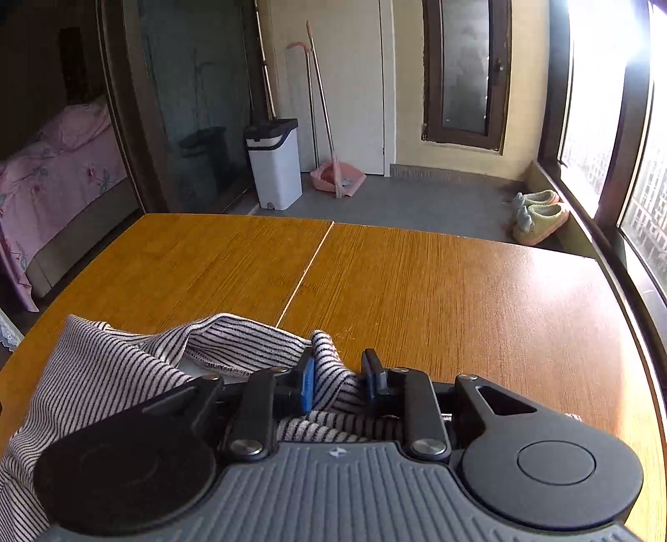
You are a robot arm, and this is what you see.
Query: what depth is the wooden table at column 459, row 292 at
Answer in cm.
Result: About 21.8 cm.
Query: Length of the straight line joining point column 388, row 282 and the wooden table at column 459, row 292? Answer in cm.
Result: About 5.4 cm.
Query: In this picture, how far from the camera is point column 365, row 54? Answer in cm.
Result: About 126.9 cm.
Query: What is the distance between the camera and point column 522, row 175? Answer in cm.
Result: About 150.6 cm.
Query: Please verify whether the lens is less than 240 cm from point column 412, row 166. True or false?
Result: True.
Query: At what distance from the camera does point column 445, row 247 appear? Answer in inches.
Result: About 10.2 in.
